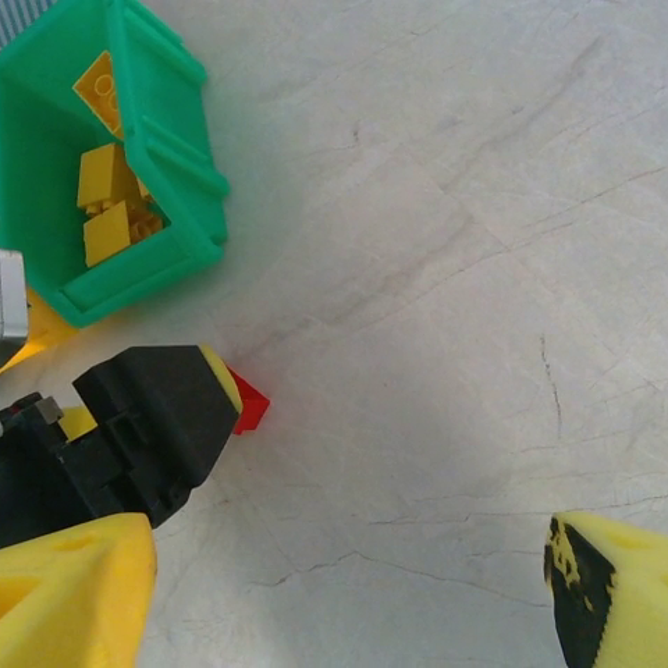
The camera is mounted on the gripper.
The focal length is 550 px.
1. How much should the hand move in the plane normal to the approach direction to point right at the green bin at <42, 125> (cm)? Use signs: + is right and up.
[-20.6, 3.8]
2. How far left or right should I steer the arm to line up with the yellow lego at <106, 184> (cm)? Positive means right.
-15.2
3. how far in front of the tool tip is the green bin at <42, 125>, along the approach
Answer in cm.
32.6
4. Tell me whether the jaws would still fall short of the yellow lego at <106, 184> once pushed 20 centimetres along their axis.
yes
